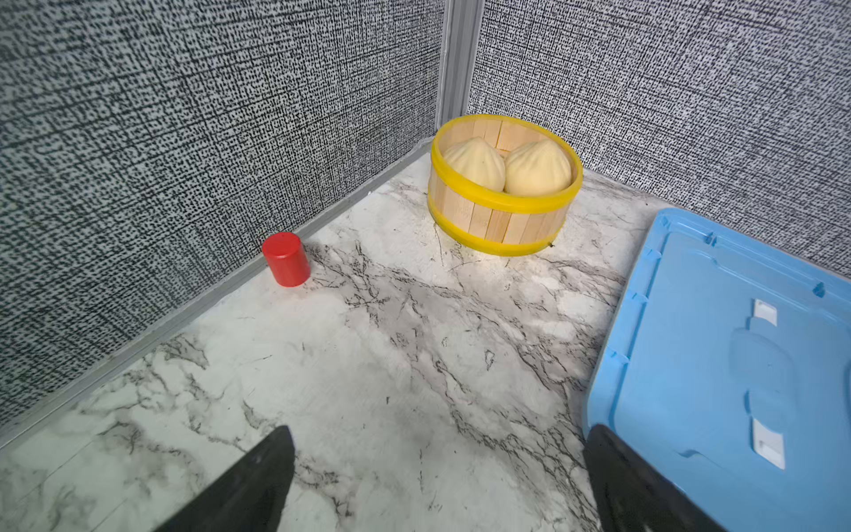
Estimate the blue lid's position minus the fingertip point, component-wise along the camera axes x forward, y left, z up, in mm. 157, -253, -26
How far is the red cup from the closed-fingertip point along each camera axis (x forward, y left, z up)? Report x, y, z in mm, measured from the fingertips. 145, 121, 61
